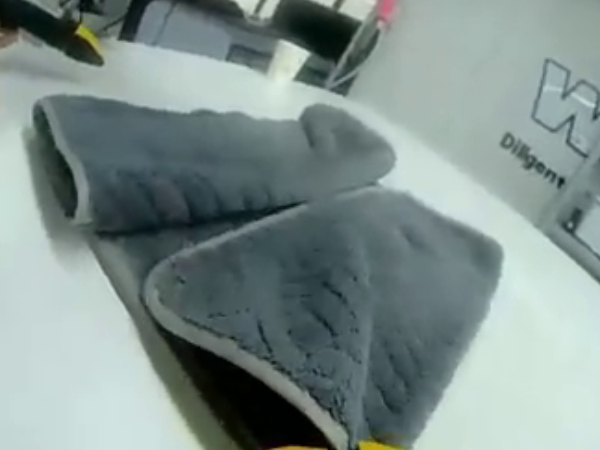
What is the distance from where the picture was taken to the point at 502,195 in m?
2.406

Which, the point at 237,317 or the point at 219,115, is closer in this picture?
the point at 237,317

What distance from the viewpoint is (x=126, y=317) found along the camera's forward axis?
14.3 cm

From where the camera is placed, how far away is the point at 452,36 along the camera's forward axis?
93.56 inches

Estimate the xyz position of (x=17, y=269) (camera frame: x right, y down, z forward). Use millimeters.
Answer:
(-119, 15, 133)

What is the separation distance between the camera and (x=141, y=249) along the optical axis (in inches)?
7.06

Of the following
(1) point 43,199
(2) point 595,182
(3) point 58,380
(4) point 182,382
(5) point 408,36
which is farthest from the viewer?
(5) point 408,36

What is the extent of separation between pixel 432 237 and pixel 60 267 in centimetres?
27.9

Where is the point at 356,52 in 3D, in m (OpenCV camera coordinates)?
(0.380, -1.238, 2.592)

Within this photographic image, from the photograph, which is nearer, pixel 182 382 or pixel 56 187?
pixel 182 382

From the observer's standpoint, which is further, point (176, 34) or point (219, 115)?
point (176, 34)

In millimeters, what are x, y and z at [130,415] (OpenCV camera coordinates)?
(-57, 61, 109)

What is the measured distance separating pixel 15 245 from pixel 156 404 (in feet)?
0.322

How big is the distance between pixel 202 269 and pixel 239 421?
0.065 m

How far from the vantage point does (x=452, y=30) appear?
7.761 feet

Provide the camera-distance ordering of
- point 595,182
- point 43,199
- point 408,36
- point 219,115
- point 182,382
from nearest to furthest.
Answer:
point 182,382, point 43,199, point 219,115, point 595,182, point 408,36

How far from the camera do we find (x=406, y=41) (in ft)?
8.310

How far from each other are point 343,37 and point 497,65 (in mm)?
1343

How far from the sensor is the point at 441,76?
2484 mm

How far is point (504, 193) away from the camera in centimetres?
239.9

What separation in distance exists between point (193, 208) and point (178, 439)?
0.408ft

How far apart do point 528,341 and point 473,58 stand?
2.606 meters

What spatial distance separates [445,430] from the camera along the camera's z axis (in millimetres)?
163
